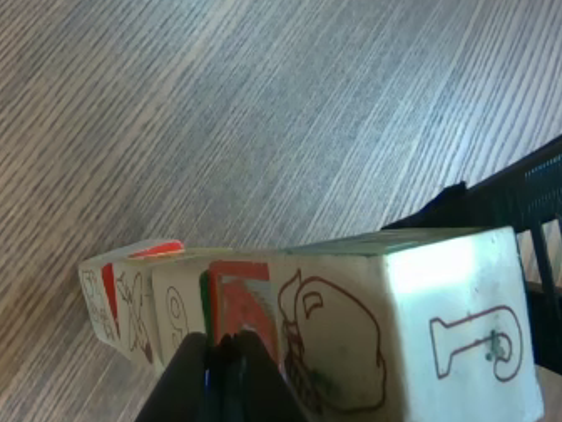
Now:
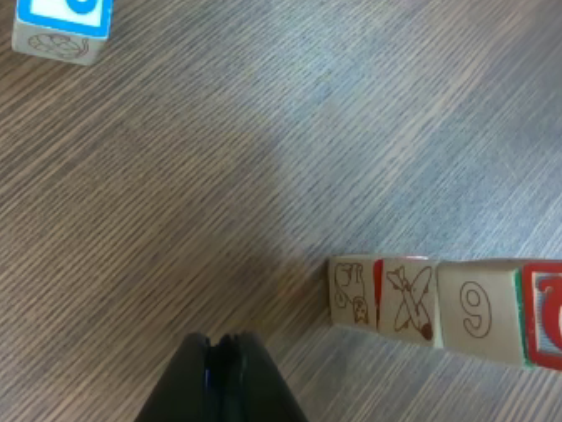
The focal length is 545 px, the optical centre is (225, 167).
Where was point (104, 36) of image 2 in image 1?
out of view
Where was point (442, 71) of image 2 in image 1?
[196, 3]
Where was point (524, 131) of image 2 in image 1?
[316, 51]
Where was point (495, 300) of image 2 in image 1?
[189, 311]
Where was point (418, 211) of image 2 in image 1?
[193, 177]
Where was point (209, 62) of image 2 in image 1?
out of view
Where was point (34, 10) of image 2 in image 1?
out of view
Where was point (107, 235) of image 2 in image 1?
out of view
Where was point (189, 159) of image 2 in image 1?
out of view
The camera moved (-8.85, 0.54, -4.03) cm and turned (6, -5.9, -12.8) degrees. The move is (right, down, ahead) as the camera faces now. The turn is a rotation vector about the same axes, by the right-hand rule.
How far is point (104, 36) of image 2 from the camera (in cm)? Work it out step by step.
Same point in image 1: out of view, so can't triangulate
Depth ≈ 18.1 cm
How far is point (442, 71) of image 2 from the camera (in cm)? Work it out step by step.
Same point in image 1: (196, 3)
Lens distortion: small
Without the rotation = (196, 3) rotated by (-6, 5.9, 12.8) degrees = (282, 67)
Parallax in x = 282 - 442 = -160 px
Pixels from centre = 282 - 225 = 57 px
Depth = (focal length × move right - pixels from centre × move ahead) / parallax = (545 × (-8.85) - 57 × (-4.03)) / (-160) = (-4823.25 - (-229.71)) / (-160) = -4593.54 / (-160) = 28.7 cm
